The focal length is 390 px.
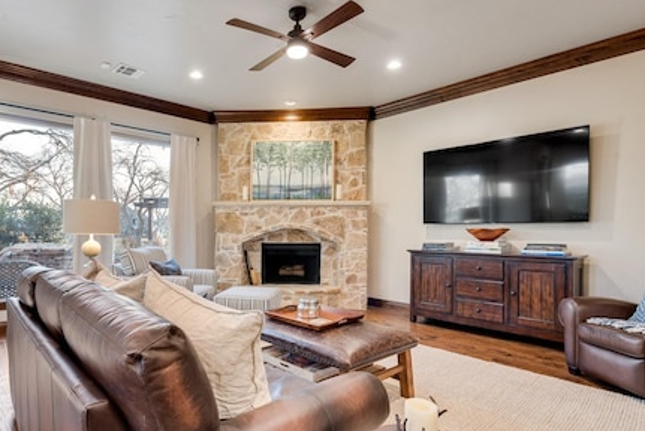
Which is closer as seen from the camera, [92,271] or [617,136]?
[92,271]

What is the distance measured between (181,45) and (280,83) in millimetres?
1365

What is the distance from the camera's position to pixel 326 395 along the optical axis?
1.33 meters

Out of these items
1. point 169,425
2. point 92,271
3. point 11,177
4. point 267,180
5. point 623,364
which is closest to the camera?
point 169,425

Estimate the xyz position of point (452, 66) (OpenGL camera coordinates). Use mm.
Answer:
(1335, 1577, -4470)

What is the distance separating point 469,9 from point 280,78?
200cm

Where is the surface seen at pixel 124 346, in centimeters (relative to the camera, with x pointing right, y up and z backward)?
(-47, -31, -87)

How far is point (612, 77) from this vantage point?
4163mm

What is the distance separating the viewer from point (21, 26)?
296cm

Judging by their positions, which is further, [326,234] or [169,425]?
[326,234]

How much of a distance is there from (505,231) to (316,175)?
8.12ft

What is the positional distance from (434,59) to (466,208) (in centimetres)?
176

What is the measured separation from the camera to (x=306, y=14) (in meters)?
3.13

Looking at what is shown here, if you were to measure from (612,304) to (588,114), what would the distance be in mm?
1955

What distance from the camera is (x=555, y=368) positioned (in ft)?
11.3

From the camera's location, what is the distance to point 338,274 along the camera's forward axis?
5.63 m

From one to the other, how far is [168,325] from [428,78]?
4.56m

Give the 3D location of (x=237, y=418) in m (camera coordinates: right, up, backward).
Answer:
(-0.26, -0.61, -1.12)

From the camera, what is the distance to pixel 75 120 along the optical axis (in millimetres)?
4123

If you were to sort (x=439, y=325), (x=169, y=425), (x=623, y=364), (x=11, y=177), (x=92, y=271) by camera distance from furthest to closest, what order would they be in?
(x=439, y=325) > (x=11, y=177) > (x=623, y=364) > (x=92, y=271) > (x=169, y=425)

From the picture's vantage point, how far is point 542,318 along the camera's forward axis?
4023 millimetres

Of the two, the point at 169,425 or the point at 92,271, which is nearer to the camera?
the point at 169,425

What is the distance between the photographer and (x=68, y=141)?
4.22 m
